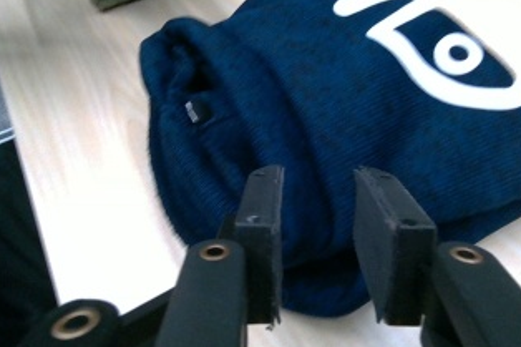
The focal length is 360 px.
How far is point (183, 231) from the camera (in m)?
0.169
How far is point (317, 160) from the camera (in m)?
0.125
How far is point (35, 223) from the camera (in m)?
0.299
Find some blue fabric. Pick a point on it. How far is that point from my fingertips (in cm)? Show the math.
Where the fingertips would meet: pixel (311, 188), depth ~ 11.2 cm
Blue fabric: pixel (324, 105), depth ~ 13.7 cm
Forward = object depth - fingertip depth = 13.7 - 11.2 = 2.5 cm
Right of the fingertips ~ 0.7 cm
Down from the fingertips ~ -3.0 cm
Total distance = sqrt(forward**2 + right**2 + down**2) = sqrt(2.5**2 + 0.7**2 + (-3.0)**2) = 4.0 cm
